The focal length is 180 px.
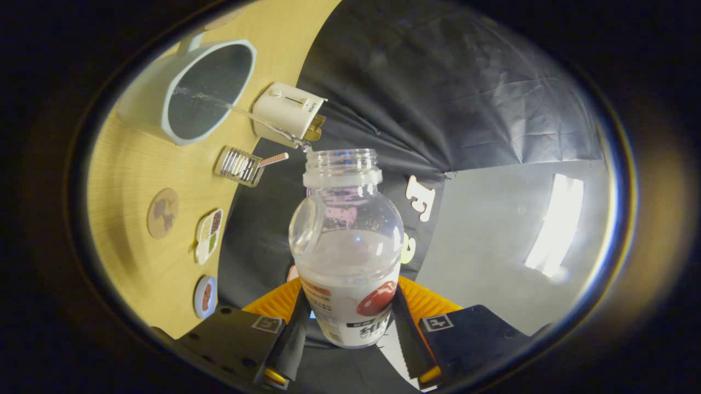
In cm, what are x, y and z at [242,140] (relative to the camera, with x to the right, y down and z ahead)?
(-29.2, -19.0, 37.3)

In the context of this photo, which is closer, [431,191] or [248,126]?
[248,126]

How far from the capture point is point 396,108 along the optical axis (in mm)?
801

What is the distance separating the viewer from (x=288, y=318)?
0.074 m

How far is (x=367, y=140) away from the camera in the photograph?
1.019 meters

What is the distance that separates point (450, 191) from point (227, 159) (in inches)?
65.93

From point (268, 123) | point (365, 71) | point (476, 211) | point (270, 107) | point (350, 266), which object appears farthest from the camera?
point (476, 211)

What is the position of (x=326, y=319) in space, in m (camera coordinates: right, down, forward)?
(-0.020, 0.091, 0.098)

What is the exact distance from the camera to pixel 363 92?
723 millimetres

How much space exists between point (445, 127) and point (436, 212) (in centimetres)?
83.5

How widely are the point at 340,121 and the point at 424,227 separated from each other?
1060mm

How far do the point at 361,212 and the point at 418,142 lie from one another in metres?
1.171

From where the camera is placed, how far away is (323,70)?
0.593 metres

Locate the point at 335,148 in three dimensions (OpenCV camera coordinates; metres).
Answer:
(-0.102, -0.345, 0.928)

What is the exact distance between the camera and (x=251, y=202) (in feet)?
2.265

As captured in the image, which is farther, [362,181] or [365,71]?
[365,71]

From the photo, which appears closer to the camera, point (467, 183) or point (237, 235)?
point (237, 235)

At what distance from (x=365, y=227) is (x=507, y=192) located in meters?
1.723

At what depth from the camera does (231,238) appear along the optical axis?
2.053 feet

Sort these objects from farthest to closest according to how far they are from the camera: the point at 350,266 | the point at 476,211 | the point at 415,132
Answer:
the point at 476,211 → the point at 415,132 → the point at 350,266

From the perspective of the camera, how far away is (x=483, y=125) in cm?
73.7

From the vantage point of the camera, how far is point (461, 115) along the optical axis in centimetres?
72.5

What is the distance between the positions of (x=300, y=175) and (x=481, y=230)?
148.3 cm
